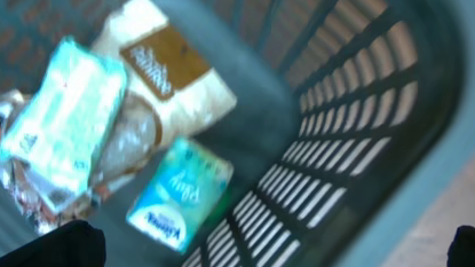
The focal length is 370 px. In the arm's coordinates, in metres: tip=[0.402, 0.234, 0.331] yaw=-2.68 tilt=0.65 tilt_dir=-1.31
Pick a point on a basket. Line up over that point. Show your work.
Basket: at (331, 5)
Spot straight below the gripper: (226, 192)
Offset right in the image ≈ 0.057 m
Offset up in the image ≈ 0.127 m
Image right, in the arm's axes = (cos(yaw), sin(yaw)) = (cos(-2.68), sin(-2.68)) = (-0.895, -0.445)
Image up, in the arm's axes = (-sin(yaw), cos(yaw)) = (0.445, -0.895)
Move = offset right × image right + offset up × image up = 0.057 × (-0.895, -0.445) + 0.127 × (0.445, -0.895) = (0.005, -0.139) m
Target = tip + move = (0.402, 0.234) + (0.005, -0.139) = (0.407, 0.095) m
Length of the move = √(0.005² + (-0.139)²) = 0.139 m
Lined up before the move (within 0.02 m)? 0.139 ≥ 0.02, so no
